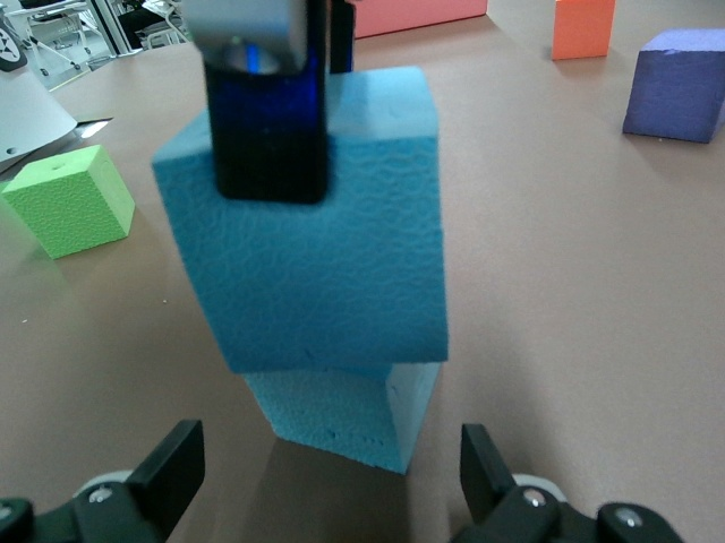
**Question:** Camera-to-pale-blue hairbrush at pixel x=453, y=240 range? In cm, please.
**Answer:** I can't see the pale-blue hairbrush here.

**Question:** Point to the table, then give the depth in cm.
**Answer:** x=589, y=339, 20.1 cm

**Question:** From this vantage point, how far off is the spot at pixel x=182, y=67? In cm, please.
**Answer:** About 85.6 cm.

